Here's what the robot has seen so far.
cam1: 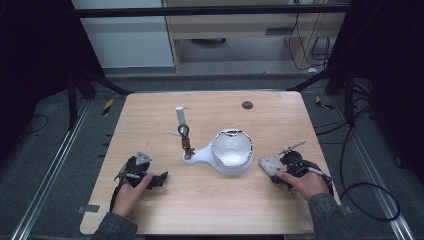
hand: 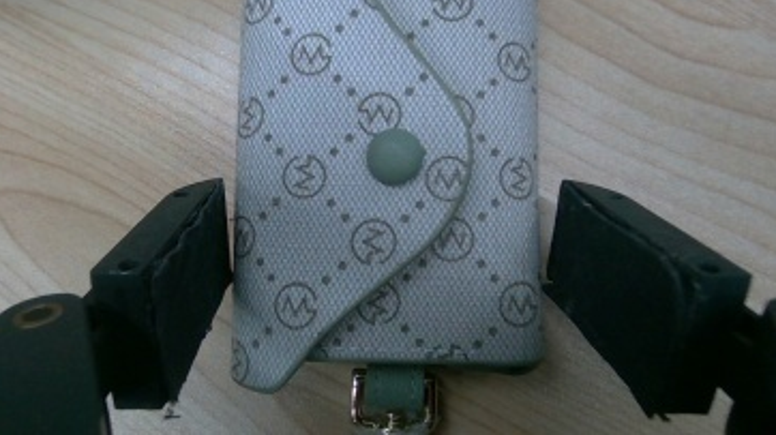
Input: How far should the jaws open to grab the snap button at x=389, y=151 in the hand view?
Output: 0.4 inches
